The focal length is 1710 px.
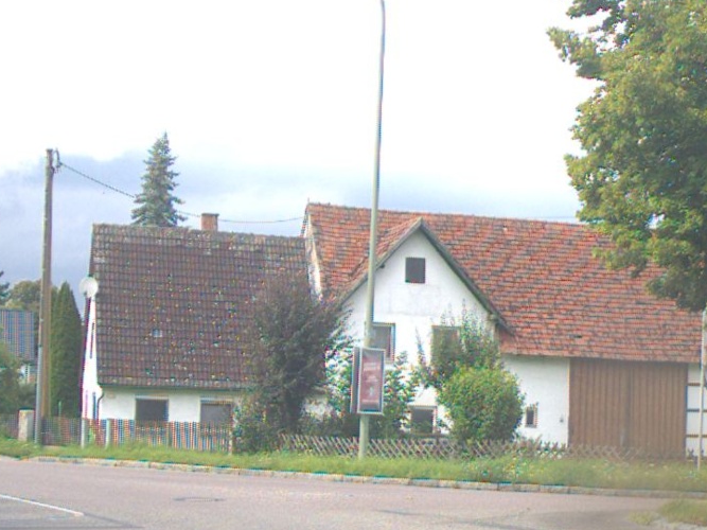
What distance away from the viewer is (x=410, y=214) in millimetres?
61459

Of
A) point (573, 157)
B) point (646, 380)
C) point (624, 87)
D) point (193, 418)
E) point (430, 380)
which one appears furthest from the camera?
point (646, 380)

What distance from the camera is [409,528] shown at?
19.4m

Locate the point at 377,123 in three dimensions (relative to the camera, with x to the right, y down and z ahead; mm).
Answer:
(499, -2657, 34139)

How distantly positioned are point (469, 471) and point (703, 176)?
12636mm

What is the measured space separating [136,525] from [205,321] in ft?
123

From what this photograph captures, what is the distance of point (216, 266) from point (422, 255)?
281 inches

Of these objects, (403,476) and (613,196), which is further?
(403,476)

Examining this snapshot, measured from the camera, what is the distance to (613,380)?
5850 cm

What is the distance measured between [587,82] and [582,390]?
3842cm

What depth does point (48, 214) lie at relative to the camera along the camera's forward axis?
165 ft

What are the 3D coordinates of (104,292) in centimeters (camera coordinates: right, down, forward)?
(-817, 86, 5702)

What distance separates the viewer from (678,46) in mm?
18498

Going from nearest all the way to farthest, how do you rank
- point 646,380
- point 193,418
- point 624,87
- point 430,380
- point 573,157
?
point 624,87 < point 573,157 < point 430,380 < point 193,418 < point 646,380

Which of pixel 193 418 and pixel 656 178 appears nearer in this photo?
pixel 656 178

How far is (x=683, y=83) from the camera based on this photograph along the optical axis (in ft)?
60.8

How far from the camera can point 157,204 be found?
77.0 meters

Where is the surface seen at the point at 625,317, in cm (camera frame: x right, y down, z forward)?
(952, 173, 5949)

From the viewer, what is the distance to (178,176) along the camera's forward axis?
7744 cm

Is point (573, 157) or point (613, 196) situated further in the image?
point (573, 157)

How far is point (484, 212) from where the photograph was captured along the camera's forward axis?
62.7 m

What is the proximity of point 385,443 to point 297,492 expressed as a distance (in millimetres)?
12720

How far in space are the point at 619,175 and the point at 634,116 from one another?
2311mm
